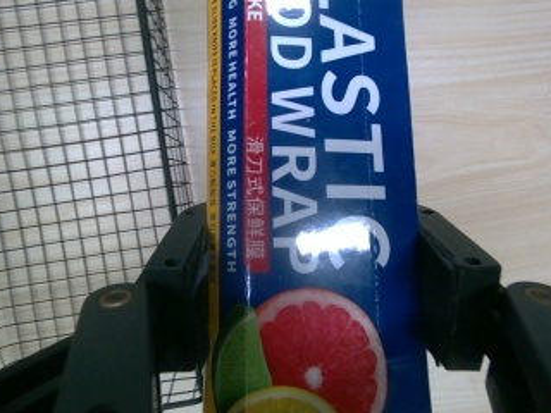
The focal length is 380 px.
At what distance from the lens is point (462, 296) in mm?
71

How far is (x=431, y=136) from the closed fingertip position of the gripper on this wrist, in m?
0.19

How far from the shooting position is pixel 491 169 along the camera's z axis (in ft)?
0.89

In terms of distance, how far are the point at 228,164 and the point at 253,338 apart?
0.04 metres

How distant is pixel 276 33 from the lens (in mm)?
88

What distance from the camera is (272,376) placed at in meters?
0.07

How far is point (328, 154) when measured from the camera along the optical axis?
8.4cm

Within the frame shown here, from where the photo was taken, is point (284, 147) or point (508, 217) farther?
point (508, 217)

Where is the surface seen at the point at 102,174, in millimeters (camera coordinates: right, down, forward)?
(-118, -22, 252)

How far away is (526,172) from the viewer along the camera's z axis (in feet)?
0.90

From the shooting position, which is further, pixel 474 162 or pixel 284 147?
pixel 474 162

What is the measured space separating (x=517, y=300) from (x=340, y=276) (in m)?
0.03

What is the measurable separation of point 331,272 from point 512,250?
259 mm

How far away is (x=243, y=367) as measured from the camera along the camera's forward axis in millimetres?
73

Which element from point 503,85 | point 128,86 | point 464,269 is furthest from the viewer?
point 503,85

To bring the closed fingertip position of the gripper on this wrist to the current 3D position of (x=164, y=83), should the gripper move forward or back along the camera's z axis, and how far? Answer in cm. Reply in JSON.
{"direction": "forward", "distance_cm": 13.7}

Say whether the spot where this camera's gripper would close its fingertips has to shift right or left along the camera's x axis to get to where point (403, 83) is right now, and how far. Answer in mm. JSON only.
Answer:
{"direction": "right", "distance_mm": 23}

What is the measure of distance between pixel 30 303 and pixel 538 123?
1.258 feet

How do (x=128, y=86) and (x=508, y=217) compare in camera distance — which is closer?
(x=128, y=86)

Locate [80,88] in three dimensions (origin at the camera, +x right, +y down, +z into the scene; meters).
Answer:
(-0.130, -0.079, 0.246)

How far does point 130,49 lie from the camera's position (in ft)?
0.81

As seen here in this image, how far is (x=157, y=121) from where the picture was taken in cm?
17.5

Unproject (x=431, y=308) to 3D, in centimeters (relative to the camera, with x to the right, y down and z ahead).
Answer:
(3.3, 2.2, 7.9)

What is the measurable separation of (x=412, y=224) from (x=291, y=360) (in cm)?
4.0

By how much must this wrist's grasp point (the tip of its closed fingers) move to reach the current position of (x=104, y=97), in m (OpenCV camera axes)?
(-0.123, -0.081, 0.134)

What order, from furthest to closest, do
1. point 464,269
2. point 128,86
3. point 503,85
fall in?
point 503,85
point 128,86
point 464,269

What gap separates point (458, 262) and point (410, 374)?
0.03m
